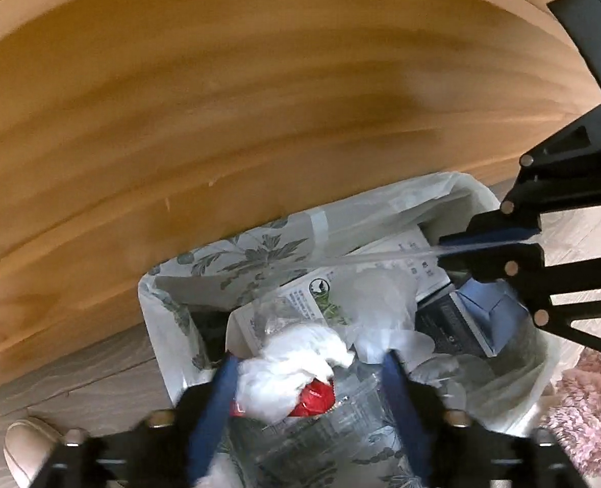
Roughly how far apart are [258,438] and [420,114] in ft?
0.738

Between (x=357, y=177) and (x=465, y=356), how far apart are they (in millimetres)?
165

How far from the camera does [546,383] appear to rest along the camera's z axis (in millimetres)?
165

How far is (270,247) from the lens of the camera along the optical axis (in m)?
0.174

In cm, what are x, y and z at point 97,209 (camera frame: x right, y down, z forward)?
(-6.8, -1.4, 8.9)

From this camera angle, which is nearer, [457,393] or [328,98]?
[328,98]

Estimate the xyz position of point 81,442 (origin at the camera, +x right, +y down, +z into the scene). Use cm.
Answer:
(-6.1, 5.1, 5.6)

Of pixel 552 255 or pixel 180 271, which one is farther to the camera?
pixel 552 255

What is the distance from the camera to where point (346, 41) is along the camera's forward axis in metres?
0.072

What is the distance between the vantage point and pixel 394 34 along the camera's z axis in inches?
2.92

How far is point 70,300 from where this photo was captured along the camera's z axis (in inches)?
5.32

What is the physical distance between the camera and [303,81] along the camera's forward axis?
0.272ft

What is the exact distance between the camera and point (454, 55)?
0.090 metres

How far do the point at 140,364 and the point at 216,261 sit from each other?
8.51 inches

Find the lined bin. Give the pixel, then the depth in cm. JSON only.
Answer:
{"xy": [158, 304], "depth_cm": 15.2}

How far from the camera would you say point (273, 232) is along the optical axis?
0.556ft

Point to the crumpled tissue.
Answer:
(291, 380)

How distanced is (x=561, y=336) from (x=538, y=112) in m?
0.174

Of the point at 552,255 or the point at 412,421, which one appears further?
the point at 552,255
